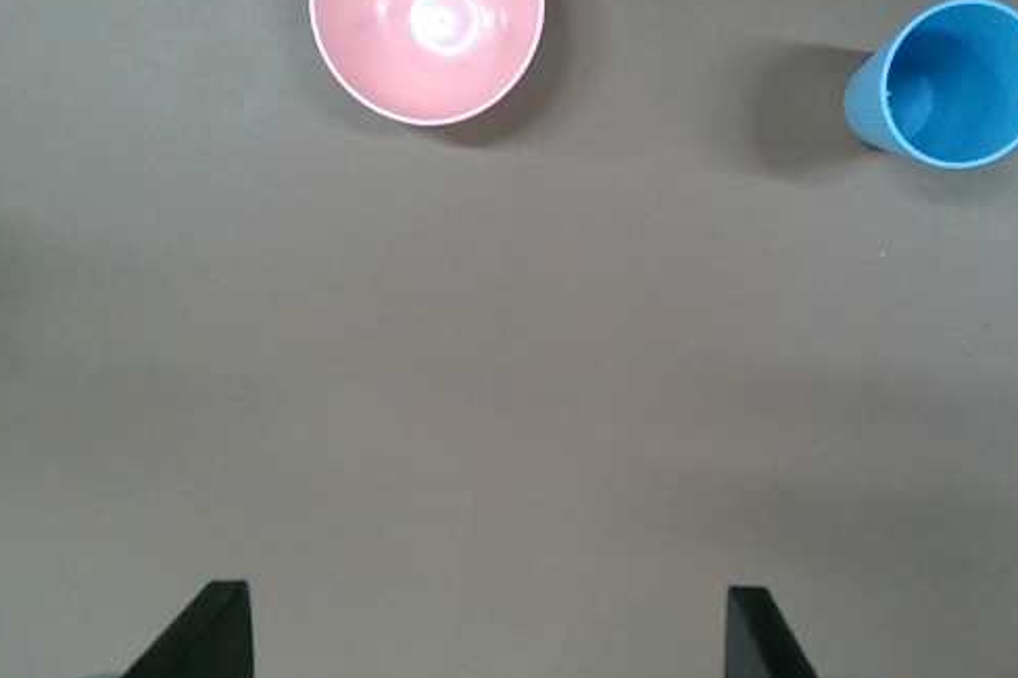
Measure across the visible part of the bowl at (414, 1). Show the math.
True size ≈ 13.5 cm
Edges: (309, 1), (543, 1)
Size in pixels = 543 − 309 = 234 px
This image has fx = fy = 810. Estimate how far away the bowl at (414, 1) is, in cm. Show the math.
Distance = focal length × true size ÷ size in pixels = 810 × 13.5 ÷ 234 = 46.7 cm
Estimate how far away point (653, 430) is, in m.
0.55
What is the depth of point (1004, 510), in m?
0.55
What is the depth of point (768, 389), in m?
0.54
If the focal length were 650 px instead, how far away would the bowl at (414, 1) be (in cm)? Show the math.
Distance = focal length × true size ÷ size in pixels = 650 × 13.5 ÷ 234 = 37.5 cm
